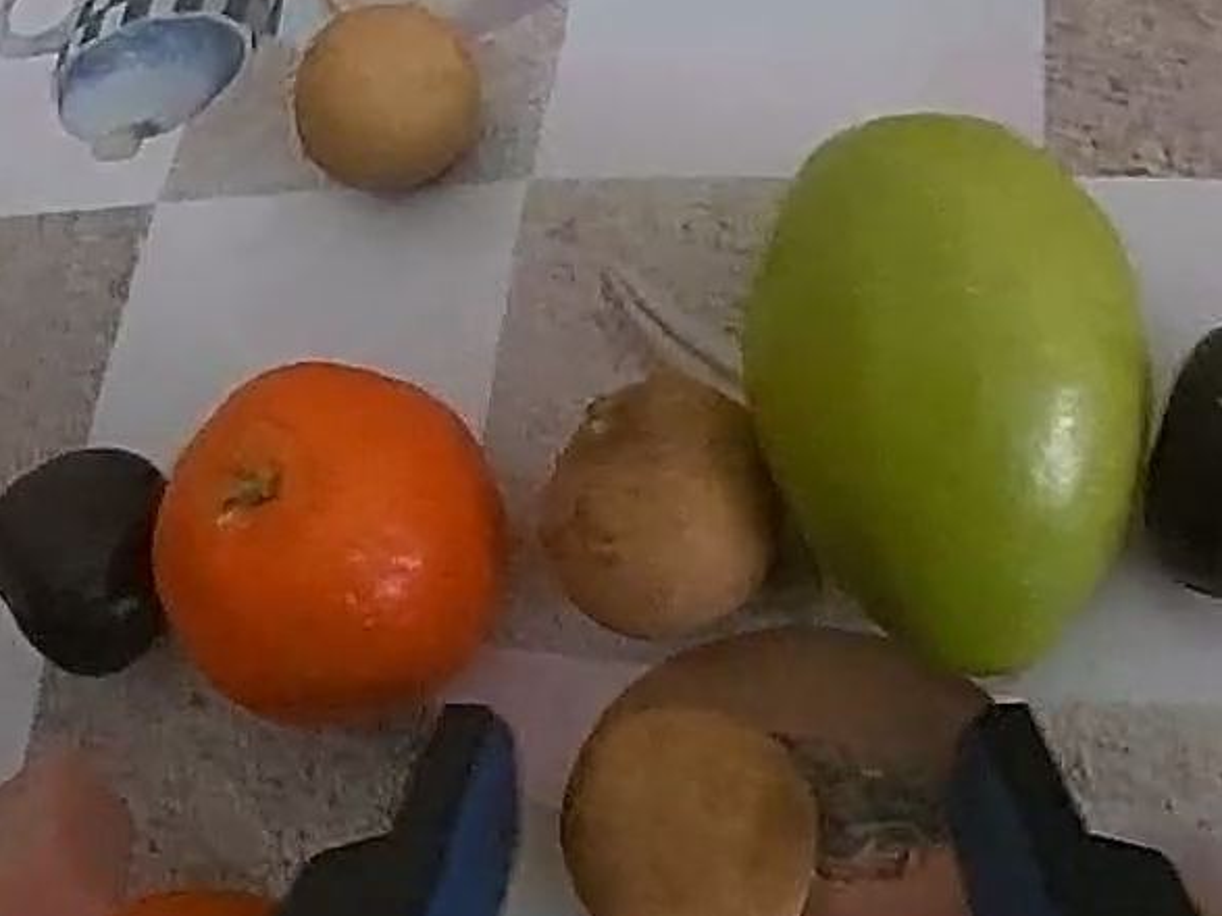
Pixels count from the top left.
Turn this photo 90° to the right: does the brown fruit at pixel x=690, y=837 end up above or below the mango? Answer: Above
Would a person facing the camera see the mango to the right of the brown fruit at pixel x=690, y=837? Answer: No
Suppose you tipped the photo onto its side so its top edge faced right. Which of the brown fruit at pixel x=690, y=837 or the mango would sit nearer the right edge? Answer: The mango
